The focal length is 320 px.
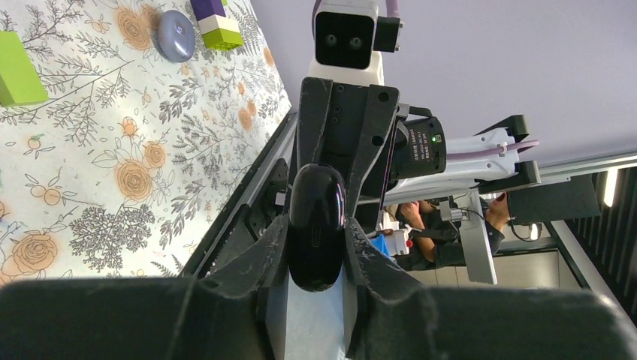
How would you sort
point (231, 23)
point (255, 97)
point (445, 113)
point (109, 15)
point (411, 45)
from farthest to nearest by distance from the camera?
point (445, 113) > point (411, 45) > point (255, 97) > point (231, 23) > point (109, 15)

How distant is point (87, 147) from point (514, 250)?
5.296m

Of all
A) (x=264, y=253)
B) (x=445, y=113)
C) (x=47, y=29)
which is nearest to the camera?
(x=264, y=253)

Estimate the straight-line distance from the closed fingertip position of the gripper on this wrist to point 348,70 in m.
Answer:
0.143

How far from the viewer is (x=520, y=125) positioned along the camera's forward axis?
0.411 metres

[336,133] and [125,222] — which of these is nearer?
[336,133]

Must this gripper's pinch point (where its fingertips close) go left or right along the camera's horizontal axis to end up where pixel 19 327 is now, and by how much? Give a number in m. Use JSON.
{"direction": "left", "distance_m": 0.027}

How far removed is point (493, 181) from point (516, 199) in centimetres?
60.7

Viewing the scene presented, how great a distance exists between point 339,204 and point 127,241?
10.27 inches

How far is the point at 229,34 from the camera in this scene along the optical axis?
19.30 inches

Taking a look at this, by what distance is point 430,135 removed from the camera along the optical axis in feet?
0.980

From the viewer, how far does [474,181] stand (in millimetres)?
465

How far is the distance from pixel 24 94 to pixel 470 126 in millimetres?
774

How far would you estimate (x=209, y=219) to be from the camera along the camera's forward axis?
16.29 inches

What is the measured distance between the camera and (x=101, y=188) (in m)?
0.285

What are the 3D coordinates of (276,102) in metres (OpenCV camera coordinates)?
(-0.092, -0.173, 0.690)

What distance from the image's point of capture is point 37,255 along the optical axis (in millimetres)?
230

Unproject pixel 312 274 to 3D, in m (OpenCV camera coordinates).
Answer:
(-0.003, 0.034, 0.120)

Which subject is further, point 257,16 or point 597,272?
point 597,272

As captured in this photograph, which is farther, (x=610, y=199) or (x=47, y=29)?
(x=610, y=199)

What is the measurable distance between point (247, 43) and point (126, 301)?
2.118 ft

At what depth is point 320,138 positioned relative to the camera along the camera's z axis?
203mm

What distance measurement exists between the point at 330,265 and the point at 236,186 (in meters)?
0.393

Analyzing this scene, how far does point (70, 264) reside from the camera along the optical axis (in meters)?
0.250

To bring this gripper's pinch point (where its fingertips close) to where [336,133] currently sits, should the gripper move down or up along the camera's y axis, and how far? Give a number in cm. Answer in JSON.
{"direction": "up", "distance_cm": 5.4}

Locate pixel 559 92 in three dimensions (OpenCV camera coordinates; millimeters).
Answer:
(513, -195, 686)

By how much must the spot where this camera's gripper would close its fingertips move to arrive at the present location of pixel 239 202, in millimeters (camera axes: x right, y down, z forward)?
(-120, 10, 342)
